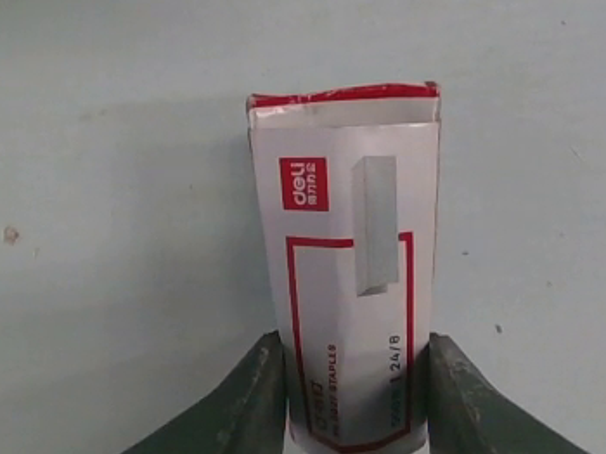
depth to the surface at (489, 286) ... 17.3 centimeters
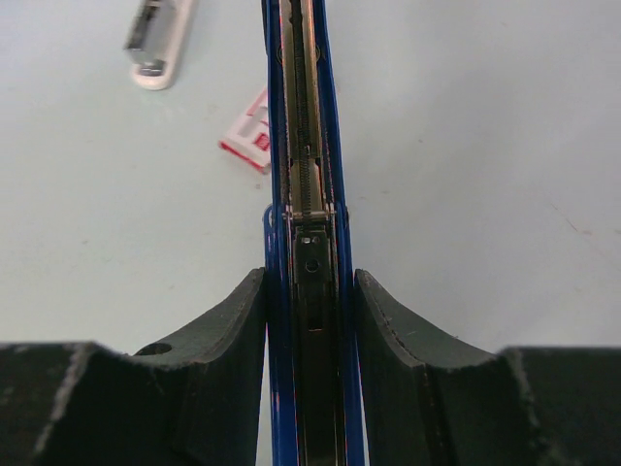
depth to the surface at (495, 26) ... 27.7 centimeters
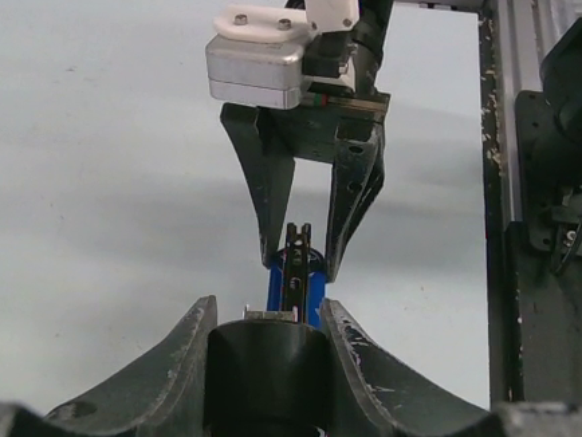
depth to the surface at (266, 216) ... 32.9 centimeters
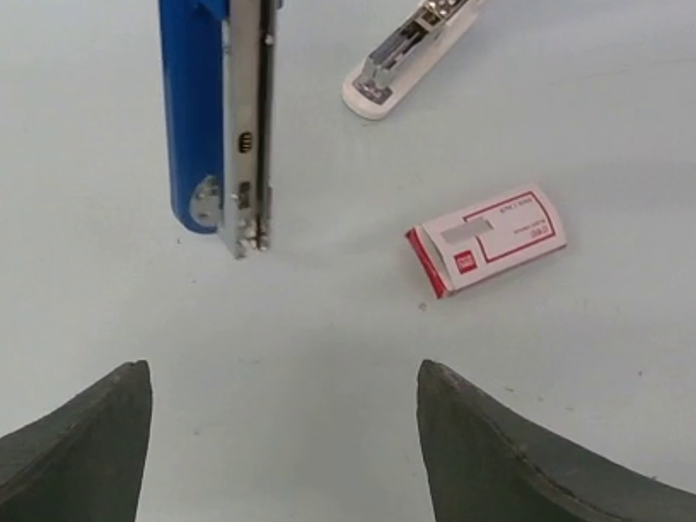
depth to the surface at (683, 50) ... 43.6 centimeters
